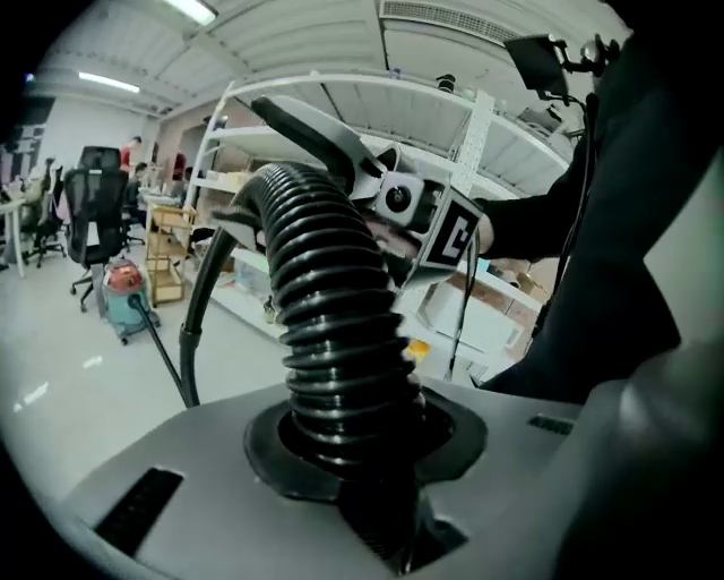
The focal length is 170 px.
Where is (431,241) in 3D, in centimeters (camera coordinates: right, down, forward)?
(5.1, -3.5, 12.0)

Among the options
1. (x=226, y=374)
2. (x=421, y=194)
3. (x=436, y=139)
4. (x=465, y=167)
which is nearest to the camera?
(x=421, y=194)

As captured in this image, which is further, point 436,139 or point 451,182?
point 436,139

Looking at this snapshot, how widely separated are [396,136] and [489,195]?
97.6 cm

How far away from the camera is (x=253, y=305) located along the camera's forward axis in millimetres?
1213

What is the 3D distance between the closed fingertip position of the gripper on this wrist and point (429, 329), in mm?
946

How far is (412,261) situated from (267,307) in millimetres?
1261

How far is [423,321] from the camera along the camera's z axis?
0.970 meters

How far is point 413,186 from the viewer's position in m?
0.112

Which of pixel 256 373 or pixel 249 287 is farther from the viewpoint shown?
pixel 249 287

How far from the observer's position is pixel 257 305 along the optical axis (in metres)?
1.209

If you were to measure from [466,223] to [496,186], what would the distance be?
92.7 centimetres

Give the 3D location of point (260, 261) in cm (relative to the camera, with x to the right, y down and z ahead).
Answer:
(-68.7, -18.5, 103.3)

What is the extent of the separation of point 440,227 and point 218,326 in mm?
1597

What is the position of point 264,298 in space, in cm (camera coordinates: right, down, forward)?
(-81.5, 8.0, 128.3)

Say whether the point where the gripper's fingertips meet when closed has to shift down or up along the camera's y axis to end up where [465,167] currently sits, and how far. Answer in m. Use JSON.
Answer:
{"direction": "up", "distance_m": 0.648}

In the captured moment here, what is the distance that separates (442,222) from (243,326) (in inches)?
62.17

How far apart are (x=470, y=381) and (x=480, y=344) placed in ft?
2.239

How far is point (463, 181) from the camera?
0.678m

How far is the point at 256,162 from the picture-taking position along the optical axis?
58.00 inches

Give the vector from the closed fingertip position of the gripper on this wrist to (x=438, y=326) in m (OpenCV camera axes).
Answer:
(0.430, 0.171, 0.833)

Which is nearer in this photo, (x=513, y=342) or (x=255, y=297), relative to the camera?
(x=513, y=342)

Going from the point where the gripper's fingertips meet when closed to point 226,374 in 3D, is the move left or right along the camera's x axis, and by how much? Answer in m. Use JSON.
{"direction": "left", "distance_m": 0.846}

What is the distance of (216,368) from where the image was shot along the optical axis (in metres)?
0.810

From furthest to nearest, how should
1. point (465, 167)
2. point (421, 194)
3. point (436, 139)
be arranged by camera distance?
1. point (436, 139)
2. point (465, 167)
3. point (421, 194)

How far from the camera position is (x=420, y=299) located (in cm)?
86.1

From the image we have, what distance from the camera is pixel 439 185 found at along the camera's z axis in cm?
10.9
